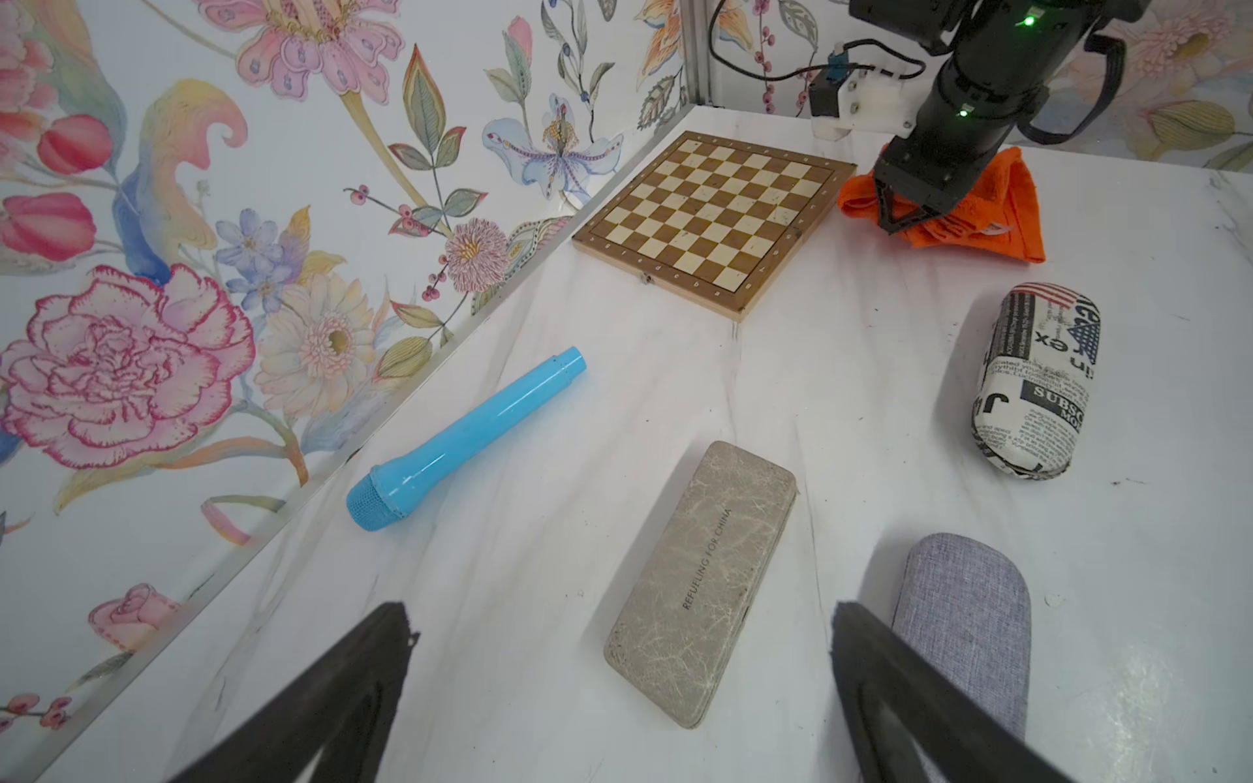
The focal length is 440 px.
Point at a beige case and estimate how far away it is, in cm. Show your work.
Pixel: (680, 621)
Edge pixels: (649, 560), (750, 604)
Size in the image = sqrt((750 - 649)**2 + (604 - 560)**2) = 110 px
Physical size ~ 6.7 cm
Depth = focal length * physical size / size in the image = 440 * 6.7 / 110 = 26.8 cm
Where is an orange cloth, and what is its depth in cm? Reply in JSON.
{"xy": [994, 221], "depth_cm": 38.5}
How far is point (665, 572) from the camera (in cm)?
28.7
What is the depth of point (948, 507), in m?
0.303
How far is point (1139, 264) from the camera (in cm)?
37.0
